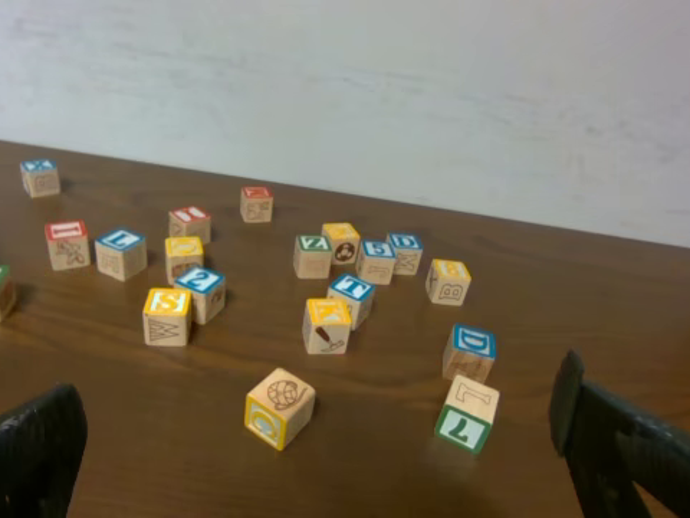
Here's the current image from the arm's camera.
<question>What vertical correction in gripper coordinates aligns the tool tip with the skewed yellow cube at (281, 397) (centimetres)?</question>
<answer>down: 12 cm</answer>
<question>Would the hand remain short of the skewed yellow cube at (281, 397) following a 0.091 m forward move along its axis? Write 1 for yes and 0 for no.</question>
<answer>1</answer>
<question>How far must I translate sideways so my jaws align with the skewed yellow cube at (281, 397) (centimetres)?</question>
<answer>left: 2 cm</answer>
